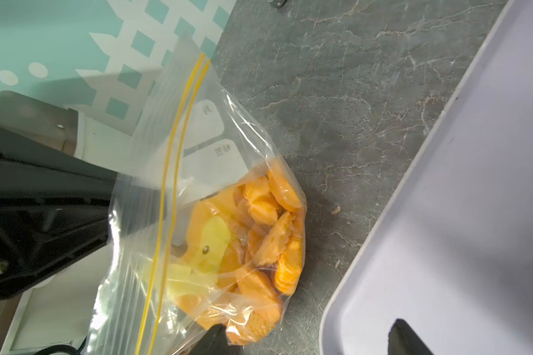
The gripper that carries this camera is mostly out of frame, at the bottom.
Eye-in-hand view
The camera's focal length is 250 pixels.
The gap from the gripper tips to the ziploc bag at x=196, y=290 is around 8.3cm.
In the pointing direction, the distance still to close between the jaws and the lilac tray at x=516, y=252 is 4.3cm.
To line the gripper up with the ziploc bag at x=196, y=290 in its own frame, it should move 6.4cm left and 2.3cm down.
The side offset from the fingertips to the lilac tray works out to 10.7cm right.
